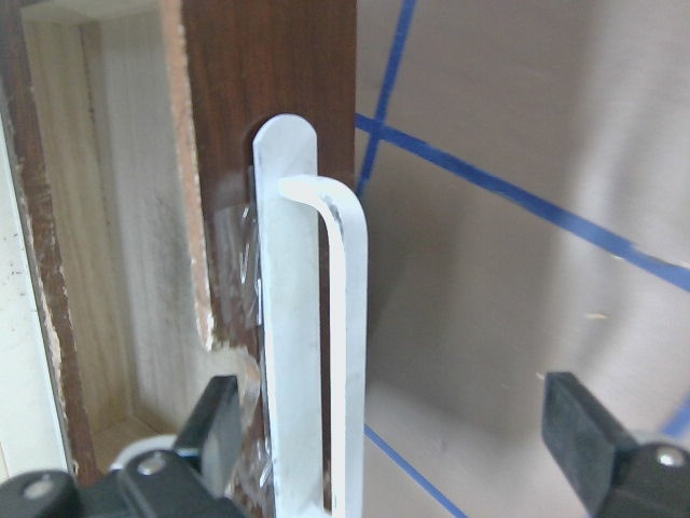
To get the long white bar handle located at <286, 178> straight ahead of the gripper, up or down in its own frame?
You'd move up.
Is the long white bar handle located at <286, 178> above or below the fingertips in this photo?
The long white bar handle located at <286, 178> appears above the fingertips in the photo.
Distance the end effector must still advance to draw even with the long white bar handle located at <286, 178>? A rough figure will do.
1 inch or so.
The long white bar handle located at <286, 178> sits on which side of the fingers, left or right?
Left, I think.
